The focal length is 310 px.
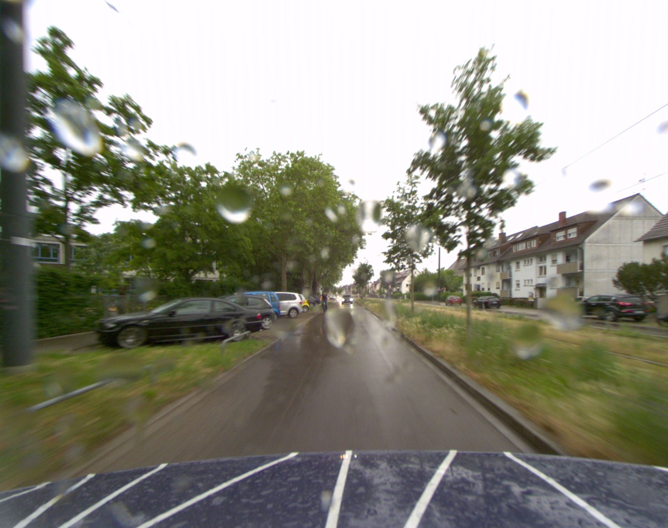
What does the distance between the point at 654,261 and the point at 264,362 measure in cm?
2669

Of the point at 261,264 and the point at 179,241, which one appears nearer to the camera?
the point at 179,241

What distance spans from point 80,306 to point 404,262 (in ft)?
41.0

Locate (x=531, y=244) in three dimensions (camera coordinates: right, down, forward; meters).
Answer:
(27.50, -2.57, 41.92)

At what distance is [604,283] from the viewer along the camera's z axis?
30719 millimetres

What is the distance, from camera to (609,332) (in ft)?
38.0

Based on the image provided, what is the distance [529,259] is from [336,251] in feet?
90.9

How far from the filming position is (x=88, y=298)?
38.4 ft

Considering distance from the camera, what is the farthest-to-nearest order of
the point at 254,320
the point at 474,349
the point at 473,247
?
the point at 254,320
the point at 473,247
the point at 474,349

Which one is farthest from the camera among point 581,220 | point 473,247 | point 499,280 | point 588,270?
point 499,280

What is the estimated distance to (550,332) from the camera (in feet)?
40.7

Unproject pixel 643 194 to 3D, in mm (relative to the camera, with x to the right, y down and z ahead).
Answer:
(32068, -7055, 31204)

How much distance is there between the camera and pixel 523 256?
4233 centimetres

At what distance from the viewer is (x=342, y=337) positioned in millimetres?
11331

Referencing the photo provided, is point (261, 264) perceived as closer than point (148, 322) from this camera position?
No

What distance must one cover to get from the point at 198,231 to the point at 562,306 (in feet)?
113

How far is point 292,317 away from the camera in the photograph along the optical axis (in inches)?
747

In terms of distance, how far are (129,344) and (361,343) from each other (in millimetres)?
6375

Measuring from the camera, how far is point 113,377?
553cm

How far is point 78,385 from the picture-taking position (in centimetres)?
500

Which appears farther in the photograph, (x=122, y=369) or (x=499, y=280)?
(x=499, y=280)

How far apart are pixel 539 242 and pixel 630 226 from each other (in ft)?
31.4

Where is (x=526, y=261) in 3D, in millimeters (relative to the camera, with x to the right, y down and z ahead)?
(27020, -252, 42026)
